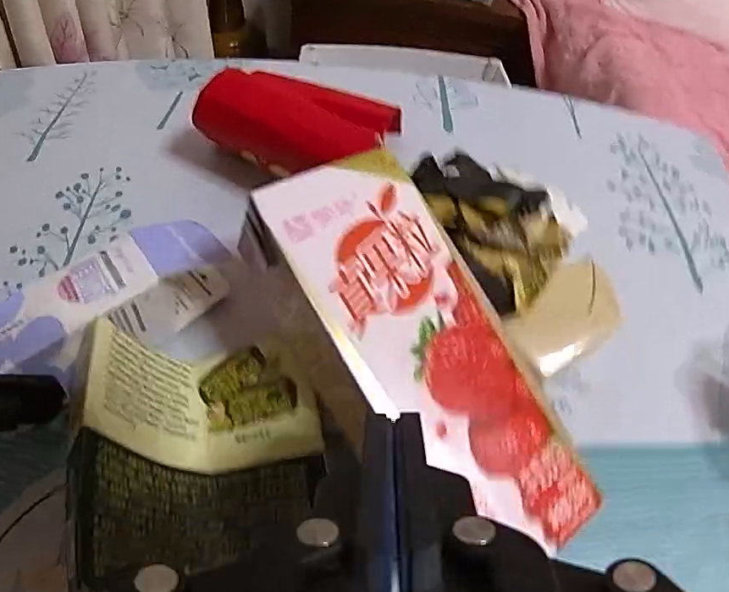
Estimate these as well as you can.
Question: Roughly how far is the point at column 691, row 106 from the point at column 173, row 304 in the actual scene? Give it in centimetres.
Answer: ~72.2 cm

Question: Roughly how far is the point at column 367, row 526 from the point at column 609, row 521 in the actual scene? Give it in centimetres.
Answer: ~14.1 cm

Question: Roughly how far is the point at column 592, row 368 from the point at column 653, row 261 in the actual scene? Give it in centimetres.
Answer: ~8.5 cm

